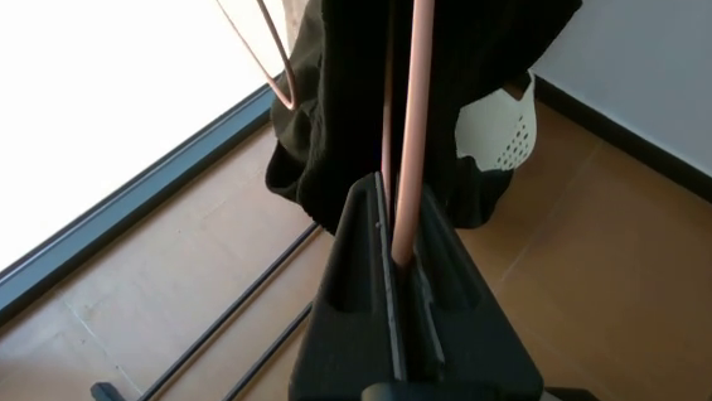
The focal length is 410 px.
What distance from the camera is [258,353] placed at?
108.7 cm

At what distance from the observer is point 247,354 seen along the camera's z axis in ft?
3.557

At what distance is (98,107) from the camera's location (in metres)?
1.145

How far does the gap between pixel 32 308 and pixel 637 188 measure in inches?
75.48

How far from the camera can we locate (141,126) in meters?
1.275

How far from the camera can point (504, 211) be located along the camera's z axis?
1.332 m

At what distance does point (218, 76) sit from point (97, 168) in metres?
0.470

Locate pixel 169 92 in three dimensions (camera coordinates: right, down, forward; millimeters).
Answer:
(-569, -329, 1246)

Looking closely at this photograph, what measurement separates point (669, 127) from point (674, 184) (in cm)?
22.5

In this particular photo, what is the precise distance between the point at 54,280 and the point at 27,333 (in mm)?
149

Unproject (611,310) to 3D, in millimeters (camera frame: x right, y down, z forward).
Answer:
(748, 323, 1178)

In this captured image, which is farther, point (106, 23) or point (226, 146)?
point (226, 146)

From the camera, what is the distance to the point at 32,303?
1140 millimetres

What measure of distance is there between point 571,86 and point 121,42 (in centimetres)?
143.6

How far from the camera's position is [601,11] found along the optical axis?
4.032ft

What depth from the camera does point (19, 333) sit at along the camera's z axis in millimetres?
1099

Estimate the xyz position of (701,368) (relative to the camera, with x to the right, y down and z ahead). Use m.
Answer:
(0.952, 0.465, 1.103)

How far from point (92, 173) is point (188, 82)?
404 mm

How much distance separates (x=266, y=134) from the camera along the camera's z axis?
1.445m
